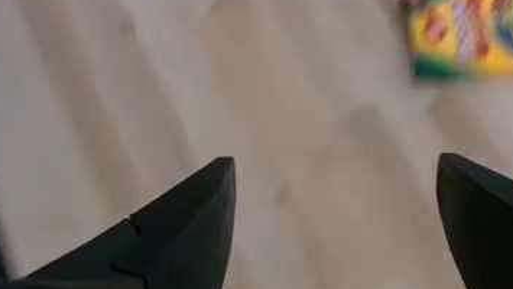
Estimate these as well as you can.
Q: Camera view: the yellow-orange crayon box at (481, 32) left or right of the gripper?
A: Right.
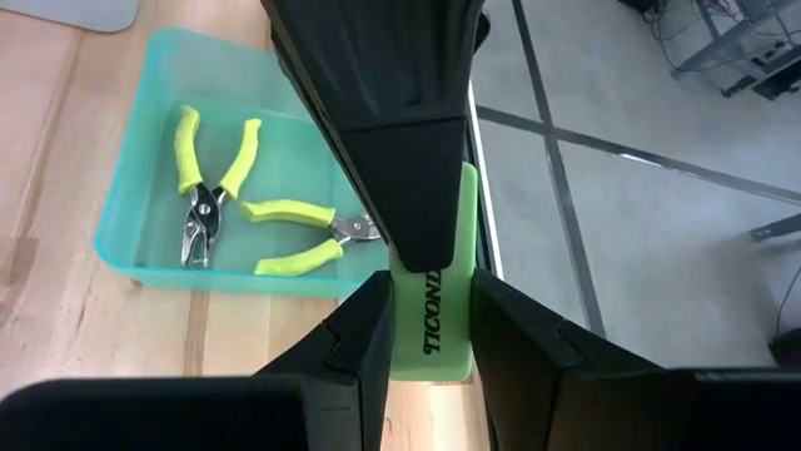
Q: Camera view: the teal tray at (209, 74) left or right of the gripper?
A: Left.
